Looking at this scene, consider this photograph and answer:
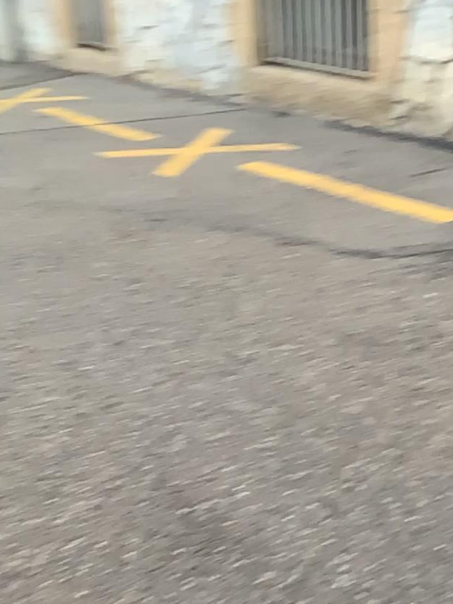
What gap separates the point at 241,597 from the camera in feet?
7.68

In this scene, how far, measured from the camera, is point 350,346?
359cm

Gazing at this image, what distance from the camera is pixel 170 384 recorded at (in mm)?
3464

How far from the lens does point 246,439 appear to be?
10.0ft

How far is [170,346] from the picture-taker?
377 cm
